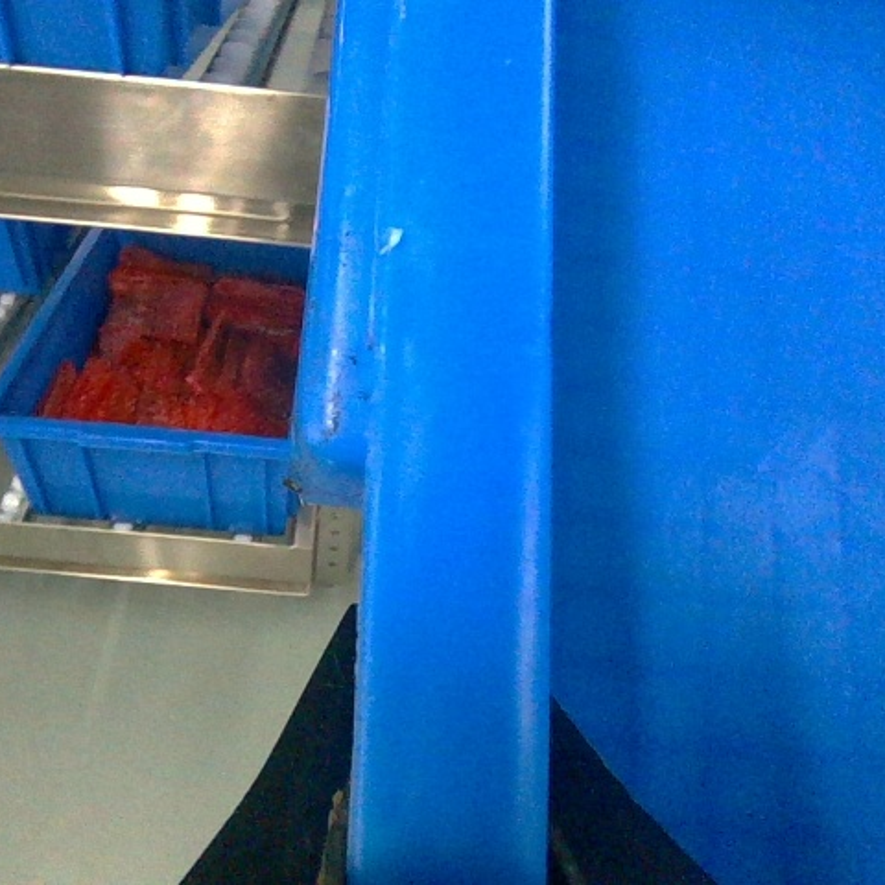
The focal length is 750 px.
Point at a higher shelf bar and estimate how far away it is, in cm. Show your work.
Pixel: (21, 139)
Edges: (20, 217), (35, 67)
Size in the image = sqrt((35 - 20)^2 + (217 - 67)^2) = 151 px
True size: about 9.6 cm
Distance = focal length * true size / size in the image = 750 * 9.6 / 151 = 47.7 cm
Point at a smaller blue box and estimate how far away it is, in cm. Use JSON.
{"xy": [157, 397], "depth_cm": 98.0}
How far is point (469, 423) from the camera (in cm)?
6.4
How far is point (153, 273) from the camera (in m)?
1.126
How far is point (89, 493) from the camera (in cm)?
89.5
